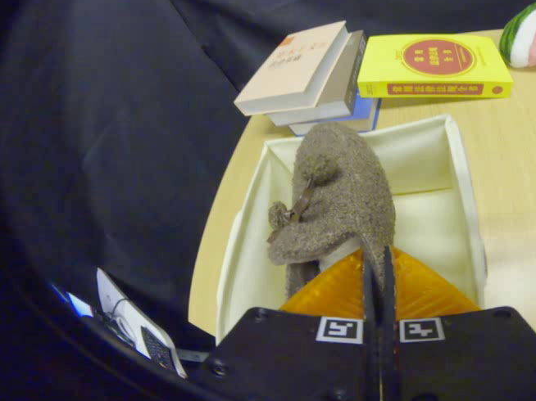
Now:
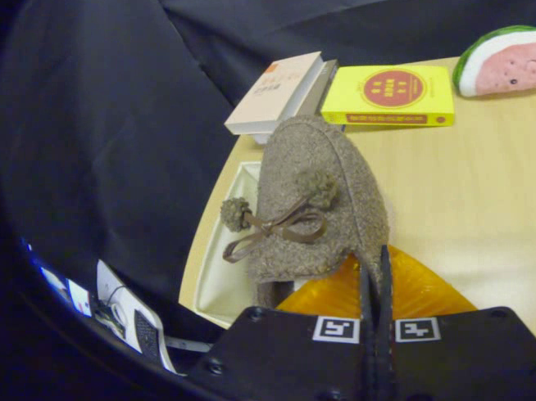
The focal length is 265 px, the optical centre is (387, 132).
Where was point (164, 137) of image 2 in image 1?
[161, 126]
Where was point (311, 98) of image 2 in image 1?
[340, 70]
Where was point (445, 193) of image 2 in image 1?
[518, 172]
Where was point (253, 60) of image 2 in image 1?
[261, 37]
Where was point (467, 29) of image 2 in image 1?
[497, 4]
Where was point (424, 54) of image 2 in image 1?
[456, 28]
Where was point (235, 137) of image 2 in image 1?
[246, 120]
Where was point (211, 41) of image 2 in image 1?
[215, 19]
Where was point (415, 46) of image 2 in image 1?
[443, 20]
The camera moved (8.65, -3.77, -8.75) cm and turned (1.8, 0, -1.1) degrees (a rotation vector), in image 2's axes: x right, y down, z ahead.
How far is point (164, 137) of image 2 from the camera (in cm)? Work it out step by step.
Match in image 1: (161, 126)
Lens distortion: too large to triangulate
Depth by eye ≈ 69.8 cm
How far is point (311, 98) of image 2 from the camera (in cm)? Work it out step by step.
Match in image 1: (340, 70)
Lens distortion: too large to triangulate
Depth by eye ≈ 56.9 cm
